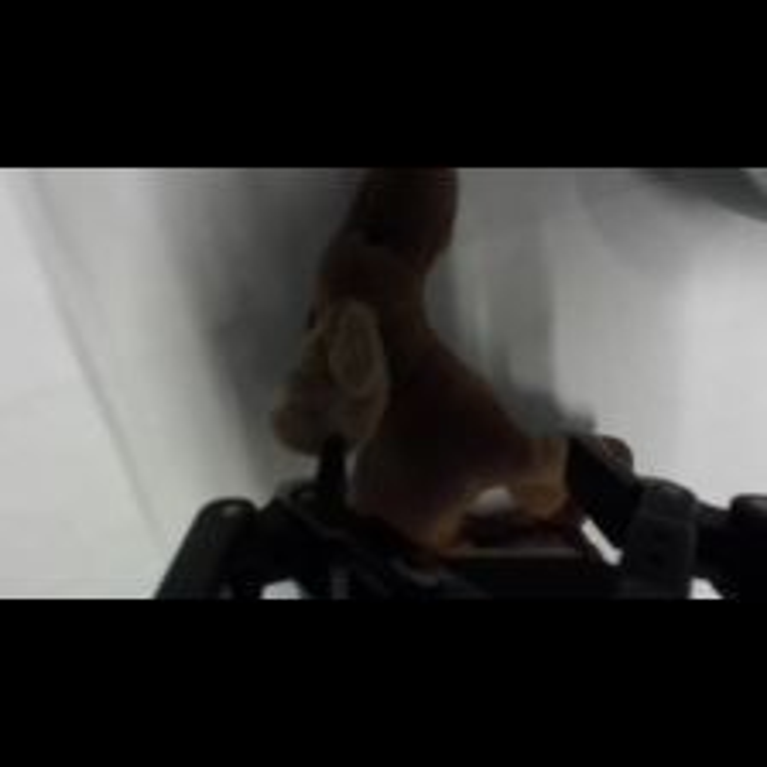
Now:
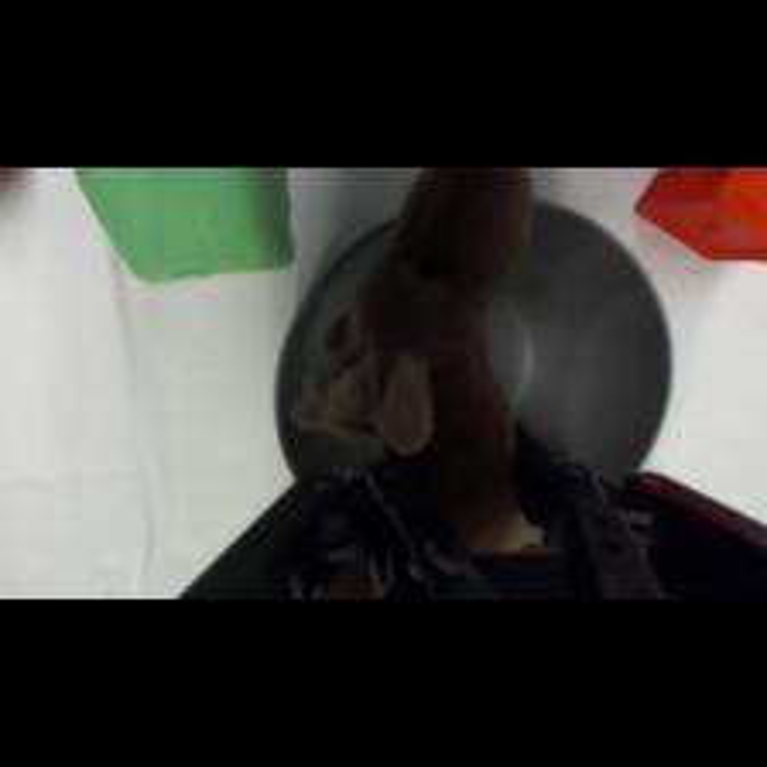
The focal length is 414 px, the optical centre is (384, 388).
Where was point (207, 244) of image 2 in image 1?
out of view
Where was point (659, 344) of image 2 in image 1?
out of view
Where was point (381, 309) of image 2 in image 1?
moved
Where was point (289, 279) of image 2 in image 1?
out of view
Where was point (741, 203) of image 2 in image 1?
out of view
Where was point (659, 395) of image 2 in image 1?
out of view
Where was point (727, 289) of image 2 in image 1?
out of view
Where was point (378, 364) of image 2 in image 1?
moved
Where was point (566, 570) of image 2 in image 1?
on the gripper
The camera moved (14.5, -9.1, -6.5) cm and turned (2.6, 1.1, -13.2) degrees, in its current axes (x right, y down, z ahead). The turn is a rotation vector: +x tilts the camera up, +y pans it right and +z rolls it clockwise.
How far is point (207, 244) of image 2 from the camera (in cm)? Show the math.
Match in image 1: out of view, so can't triangulate
Depth ≈ 19.1 cm
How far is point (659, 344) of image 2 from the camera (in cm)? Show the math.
Match in image 1: out of view, so can't triangulate
Depth ≈ 19.5 cm
